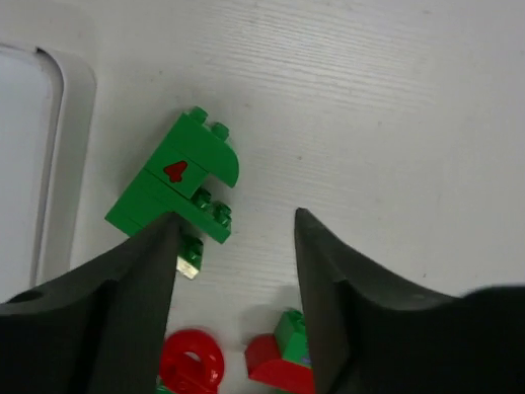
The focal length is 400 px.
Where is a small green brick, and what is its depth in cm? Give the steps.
Location: (290, 330)
Endpoints: (287, 311), (294, 362)
Span in the image = √((294 - 287)² + (362 - 311)²) = 51 px
Physical span ≈ 3.4 cm
Distance from the camera = focal length × physical span / span in the image = 400 × 3.4 / 51 = 26.7 cm
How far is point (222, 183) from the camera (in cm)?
25.9
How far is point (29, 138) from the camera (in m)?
0.238
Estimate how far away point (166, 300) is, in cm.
12.5
